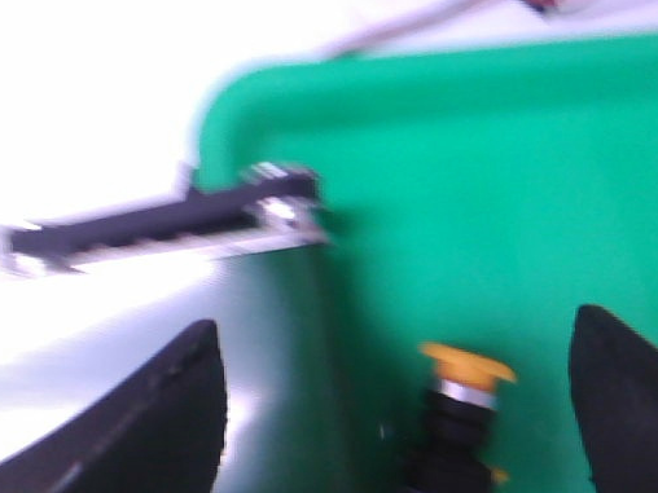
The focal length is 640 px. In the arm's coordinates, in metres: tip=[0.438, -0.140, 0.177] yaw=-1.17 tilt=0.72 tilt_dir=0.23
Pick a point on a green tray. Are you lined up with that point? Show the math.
Green tray: pixel (509, 186)
Where the gripper would land if lowered vertically: (351, 397)
Offset right in the picture: about 0.072 m
Offset up in the picture: about 0.091 m
Picture right, in the arm's axes = (cos(yaw), sin(yaw)) = (cos(-1.17), sin(-1.17)) = (0.390, -0.921)
Picture up, in the arm's axes = (-sin(yaw), cos(yaw)) = (0.921, 0.390)
Move = offset right * picture right + offset up * picture up = 0.072 * (0.390, -0.921) + 0.091 * (0.921, 0.390) = (0.112, -0.031) m
Target = tip + move = (0.438, -0.140) + (0.112, -0.031) = (0.550, -0.171) m
Distance to move = sqrt(0.112^2 + (-0.031)^2) = 0.116 m
Lined up (within 0.02 m)? 0.116 >= 0.02, so no
